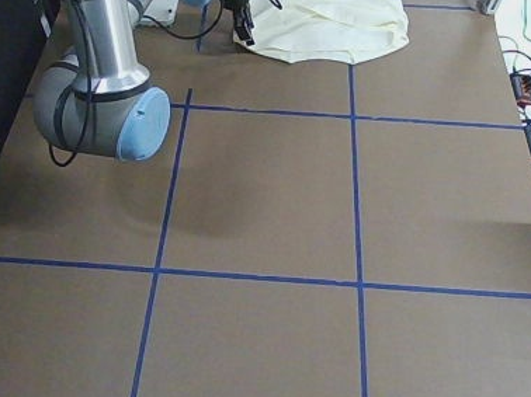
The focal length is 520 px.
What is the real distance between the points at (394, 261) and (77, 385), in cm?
62.7
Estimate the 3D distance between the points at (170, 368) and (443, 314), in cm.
51.2
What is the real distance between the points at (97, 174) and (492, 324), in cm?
85.3
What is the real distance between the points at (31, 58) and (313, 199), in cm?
83.2
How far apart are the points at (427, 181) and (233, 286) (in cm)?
48.2
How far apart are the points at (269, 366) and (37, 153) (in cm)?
68.4
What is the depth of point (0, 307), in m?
0.98
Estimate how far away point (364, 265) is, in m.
1.03
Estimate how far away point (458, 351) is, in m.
0.94
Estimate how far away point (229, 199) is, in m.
1.11
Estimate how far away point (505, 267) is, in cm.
102.9
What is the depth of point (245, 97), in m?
1.27
